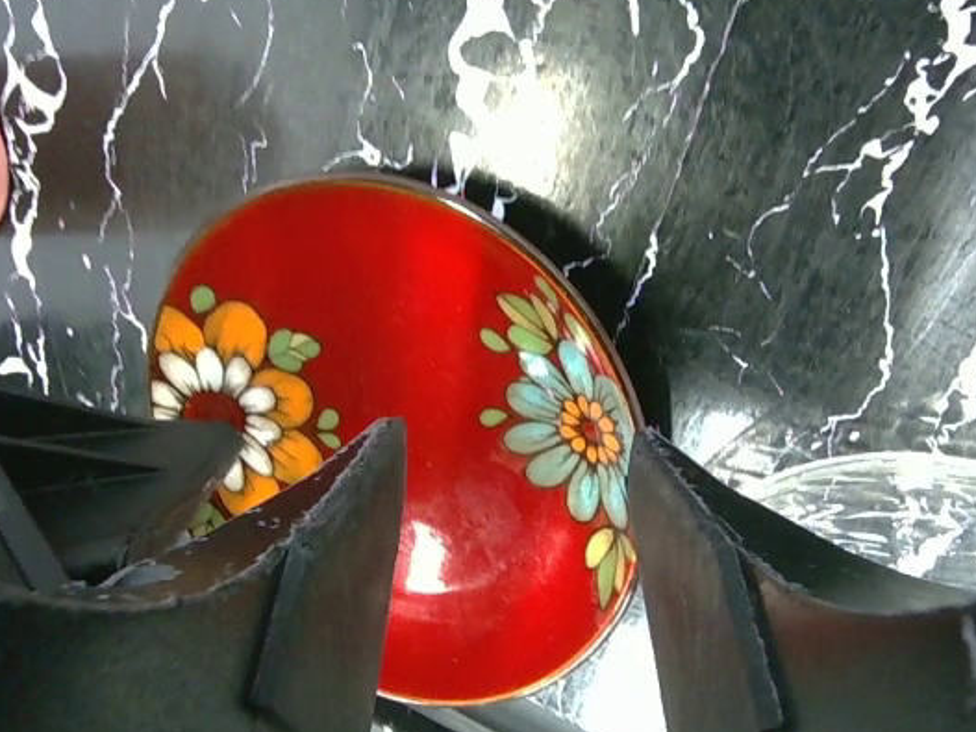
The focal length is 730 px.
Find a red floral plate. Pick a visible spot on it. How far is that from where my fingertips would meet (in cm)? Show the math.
Where the fingertips would meet: pixel (509, 445), depth ≈ 14.9 cm
Red floral plate: pixel (339, 304), depth ≈ 20.2 cm
Forward = object depth − fingertip depth = 20.2 − 14.9 = 5.3 cm
Right of the fingertips ≈ -4.8 cm
Down from the fingertips ≈ -3.2 cm
Total distance = √(forward² + right² + down²) = √(5.3² + (-4.8)² + (-3.2)²) = 7.8 cm
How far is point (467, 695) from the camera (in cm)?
21.1
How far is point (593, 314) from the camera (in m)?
0.169
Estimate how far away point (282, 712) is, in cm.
7.6
